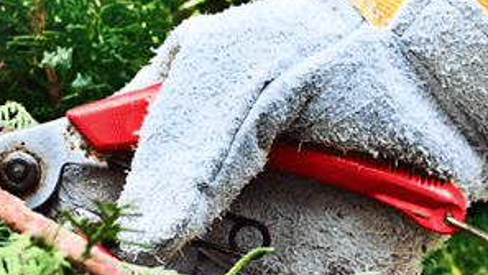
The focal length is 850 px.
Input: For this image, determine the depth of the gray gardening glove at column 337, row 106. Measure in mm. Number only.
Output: 244
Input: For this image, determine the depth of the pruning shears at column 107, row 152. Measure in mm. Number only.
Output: 267
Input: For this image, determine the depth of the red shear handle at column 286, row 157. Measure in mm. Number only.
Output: 260
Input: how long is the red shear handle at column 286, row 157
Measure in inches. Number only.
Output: 4.8
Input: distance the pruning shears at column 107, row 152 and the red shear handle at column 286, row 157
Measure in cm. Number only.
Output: 5.6
